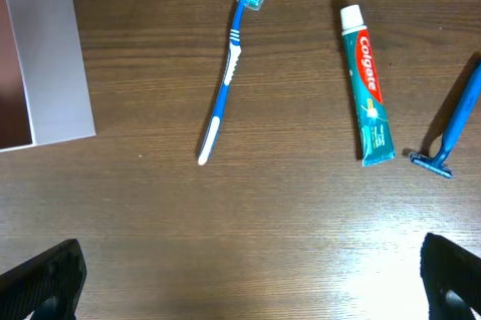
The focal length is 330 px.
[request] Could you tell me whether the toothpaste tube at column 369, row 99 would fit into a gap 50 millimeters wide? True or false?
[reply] True
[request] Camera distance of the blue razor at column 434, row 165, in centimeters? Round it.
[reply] 30 centimeters, roughly.
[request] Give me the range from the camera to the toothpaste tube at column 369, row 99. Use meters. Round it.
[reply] About 0.29 meters from the camera.
